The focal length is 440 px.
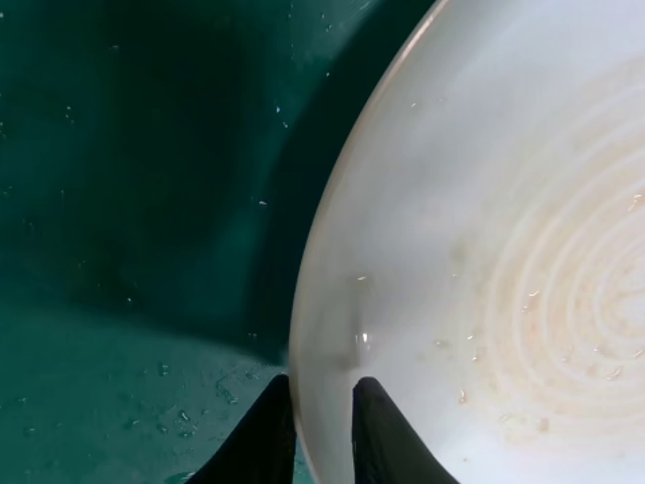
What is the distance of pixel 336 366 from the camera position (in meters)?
0.10

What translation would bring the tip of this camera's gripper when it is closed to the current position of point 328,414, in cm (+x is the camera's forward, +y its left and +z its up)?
(1.2, -0.2, -0.9)

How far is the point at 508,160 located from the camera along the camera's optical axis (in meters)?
0.09

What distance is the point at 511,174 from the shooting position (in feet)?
0.30

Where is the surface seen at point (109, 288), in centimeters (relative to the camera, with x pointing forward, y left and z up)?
(9.0, 4.4, -1.0)

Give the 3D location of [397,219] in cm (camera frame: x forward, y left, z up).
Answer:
(9.3, -1.6, 0.5)

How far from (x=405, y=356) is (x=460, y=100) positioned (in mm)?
60

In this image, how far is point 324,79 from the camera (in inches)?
3.19

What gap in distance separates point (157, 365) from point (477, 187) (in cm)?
8.1

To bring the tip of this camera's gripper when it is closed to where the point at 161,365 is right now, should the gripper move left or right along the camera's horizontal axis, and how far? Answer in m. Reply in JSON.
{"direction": "left", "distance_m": 0.036}

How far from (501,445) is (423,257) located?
6.6 centimetres

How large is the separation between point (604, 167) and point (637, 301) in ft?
0.13

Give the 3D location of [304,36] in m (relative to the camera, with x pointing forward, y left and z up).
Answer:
(0.078, 0.003, 0.037)

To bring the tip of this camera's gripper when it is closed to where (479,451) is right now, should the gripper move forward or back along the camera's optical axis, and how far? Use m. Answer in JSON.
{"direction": "forward", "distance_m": 0.027}

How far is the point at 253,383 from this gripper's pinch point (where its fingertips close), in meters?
0.02

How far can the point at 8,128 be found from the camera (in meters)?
0.08

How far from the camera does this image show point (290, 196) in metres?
0.09

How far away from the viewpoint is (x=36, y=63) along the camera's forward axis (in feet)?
0.24

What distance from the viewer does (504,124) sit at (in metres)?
0.09

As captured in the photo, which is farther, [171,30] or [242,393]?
[242,393]

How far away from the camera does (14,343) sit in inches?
3.61

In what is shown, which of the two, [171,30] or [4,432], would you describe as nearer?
[171,30]

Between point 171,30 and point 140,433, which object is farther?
point 140,433

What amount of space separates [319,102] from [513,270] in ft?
0.19

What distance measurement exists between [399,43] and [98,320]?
0.08 m
